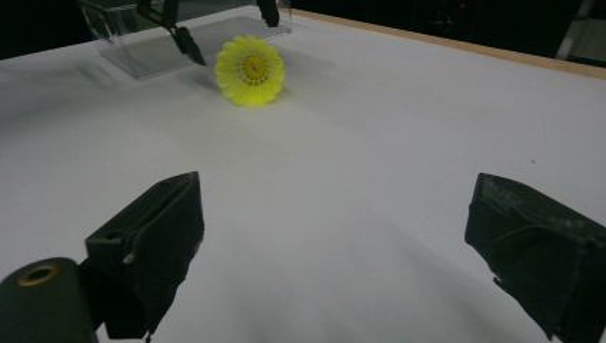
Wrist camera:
(1) Camera-to-spot at (250, 69) range?
Solution: Roughly 0.293 meters
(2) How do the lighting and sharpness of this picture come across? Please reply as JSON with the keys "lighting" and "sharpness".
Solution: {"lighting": "dim", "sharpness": "slightly soft and grainy"}
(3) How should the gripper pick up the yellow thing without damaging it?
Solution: Squeeze it gently so its thin rim isn't crushed
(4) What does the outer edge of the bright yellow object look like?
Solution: Scalloped and ruffled
